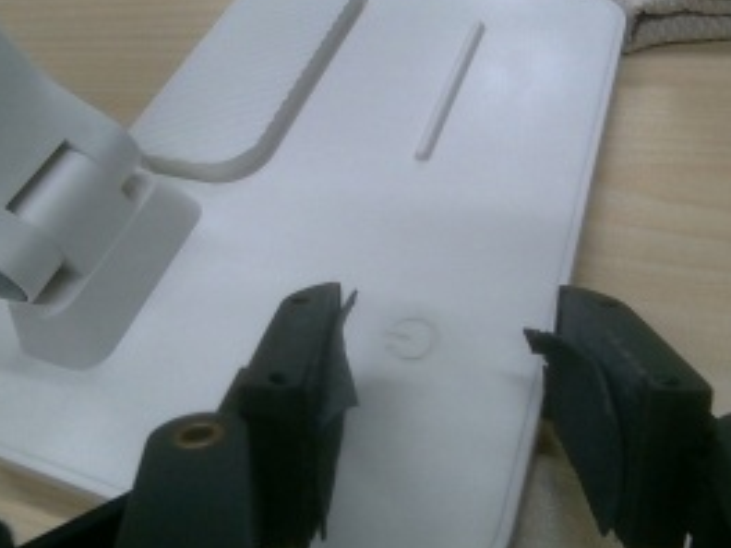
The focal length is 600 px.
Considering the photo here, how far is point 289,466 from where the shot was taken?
0.231ft

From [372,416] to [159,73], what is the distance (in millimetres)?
165

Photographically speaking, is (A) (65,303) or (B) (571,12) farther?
(B) (571,12)

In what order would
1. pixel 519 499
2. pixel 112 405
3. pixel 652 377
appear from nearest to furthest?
pixel 652 377 < pixel 519 499 < pixel 112 405

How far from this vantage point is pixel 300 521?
0.07 metres

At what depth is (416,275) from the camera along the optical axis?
0.12 m

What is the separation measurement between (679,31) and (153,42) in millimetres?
182

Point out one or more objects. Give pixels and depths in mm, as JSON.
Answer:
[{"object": "little power symbol", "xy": [405, 336], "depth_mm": 116}]

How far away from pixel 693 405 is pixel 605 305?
24 millimetres

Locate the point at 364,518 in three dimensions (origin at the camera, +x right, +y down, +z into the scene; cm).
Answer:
(0.0, 4.0, 9.7)

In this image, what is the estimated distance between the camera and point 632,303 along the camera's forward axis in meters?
0.13

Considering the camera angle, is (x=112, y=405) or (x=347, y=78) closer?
(x=112, y=405)

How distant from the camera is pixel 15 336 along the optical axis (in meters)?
0.13

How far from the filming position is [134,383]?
0.12 meters

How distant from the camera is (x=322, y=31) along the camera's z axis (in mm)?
174

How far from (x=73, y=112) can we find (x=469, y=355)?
0.09 m

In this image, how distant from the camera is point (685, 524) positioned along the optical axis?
0.219ft

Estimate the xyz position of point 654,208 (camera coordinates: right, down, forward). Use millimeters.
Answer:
(69, -15, 140)
